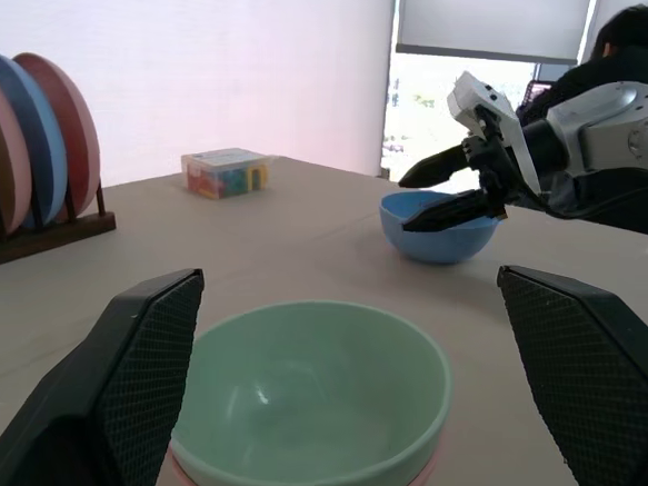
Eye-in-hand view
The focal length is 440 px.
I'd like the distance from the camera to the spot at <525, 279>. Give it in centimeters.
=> 9.2 cm
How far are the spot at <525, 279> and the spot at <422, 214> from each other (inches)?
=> 12.9 in
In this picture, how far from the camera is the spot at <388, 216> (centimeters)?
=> 48.0 cm
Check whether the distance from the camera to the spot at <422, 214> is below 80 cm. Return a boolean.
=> true
